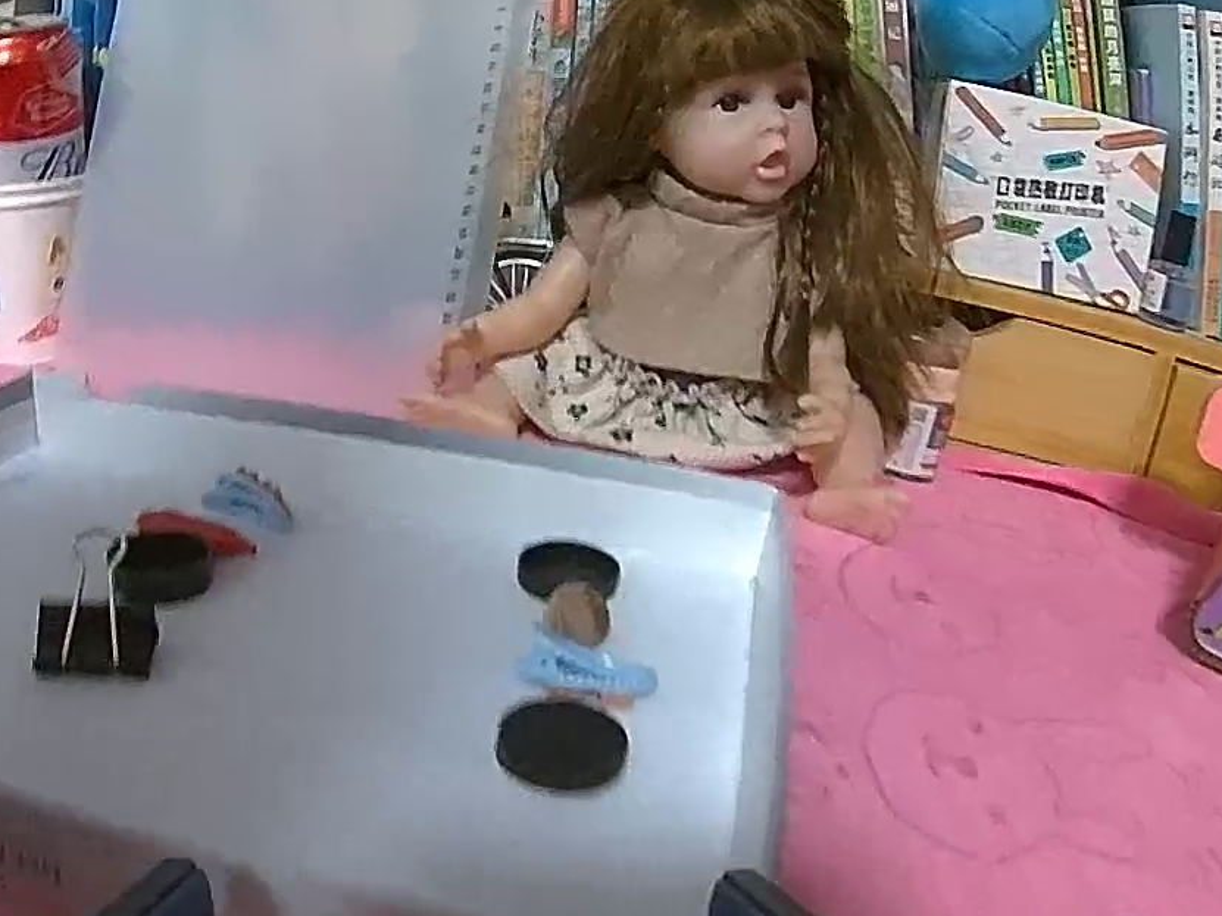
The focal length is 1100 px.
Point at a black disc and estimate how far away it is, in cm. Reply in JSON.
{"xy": [553, 746], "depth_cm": 27.5}
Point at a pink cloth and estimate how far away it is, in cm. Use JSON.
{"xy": [1018, 772], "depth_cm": 28.8}
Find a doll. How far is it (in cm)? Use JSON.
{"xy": [733, 302], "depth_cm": 44.0}
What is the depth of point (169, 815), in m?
0.248
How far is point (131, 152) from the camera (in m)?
0.504
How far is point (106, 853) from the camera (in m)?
0.198
